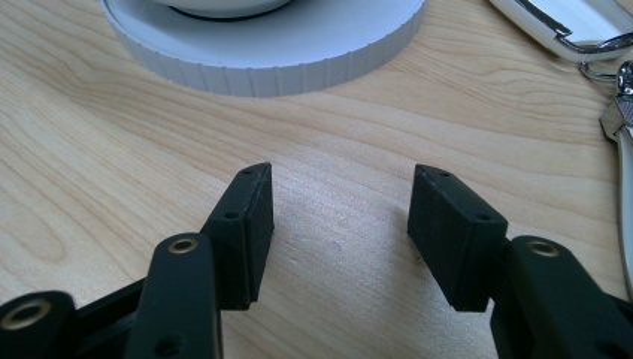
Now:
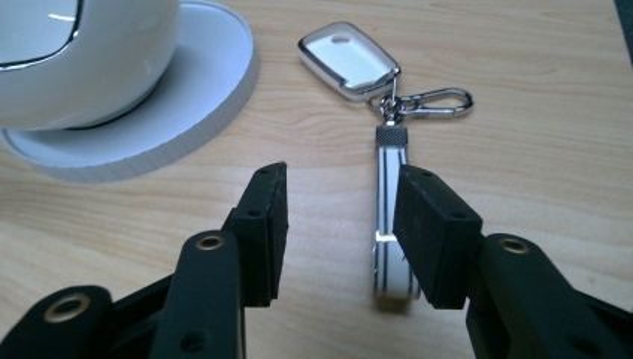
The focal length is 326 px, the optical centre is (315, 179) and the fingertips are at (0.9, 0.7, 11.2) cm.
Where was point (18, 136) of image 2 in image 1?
[118, 8]
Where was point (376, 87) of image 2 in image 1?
[607, 49]
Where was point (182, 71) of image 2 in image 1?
out of view
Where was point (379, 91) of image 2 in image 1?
[607, 56]
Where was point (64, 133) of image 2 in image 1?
[178, 18]
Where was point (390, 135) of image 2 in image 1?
[628, 112]
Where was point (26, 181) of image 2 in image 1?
[125, 73]
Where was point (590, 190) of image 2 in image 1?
out of view
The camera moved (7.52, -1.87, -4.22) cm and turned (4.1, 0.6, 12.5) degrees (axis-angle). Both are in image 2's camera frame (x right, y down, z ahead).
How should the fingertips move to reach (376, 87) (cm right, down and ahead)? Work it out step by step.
In image 1: (607, 49)
Lens distortion: small
Without the rotation = (607, 49) rotated by (-4.1, -0.6, -12.5) degrees = (561, 19)
Disparity in x = 561 - 376 = 185 px
Pixels from centre = 561 - 315 = 246 px
Depth = (focal length * move right - pixels from centre * move ahead) / disparity = (326 * 7.52 - 246 * (-4.22)) / 185 = (2451.52 - (-1038.12)) / 185 = 3489.64 / 185 = 18.9 cm
Right of the camera = (x - centre x) * depth / focal length = (376 - 315) * 18.9 / 326 = 3.5 cm
Down from the camera = (y - centre y) * depth / focal length = (87 - 179) * 18.9 / 326 = -5.3 cm
From the fingertips = (right, down, depth) - fingertips = (3.5, -5.3, 18.9) - (0.9, 0.7, 11.2) = (2.6, -6.0, 7.7) cm
Between the fingers? no
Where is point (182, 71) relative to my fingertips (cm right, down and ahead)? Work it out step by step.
In image 1: out of view, so can't triangulate
Estimated depth ≈ 20.9 cm
Right of the camera = (x - centre x) * depth / focal length = (182 - 315) * 20.9 / 326 = -8.5 cm
Down from the camera = (y - centre y) * depth / focal length = (71 - 179) * 20.9 / 326 = -6.9 cm
From the fingertips = (right, down, depth) - fingertips = (-8.5, -6.9, 20.9) - (0.9, 0.7, 11.2) = (-9.4, -7.6, 9.7) cm
Between the fingers? no
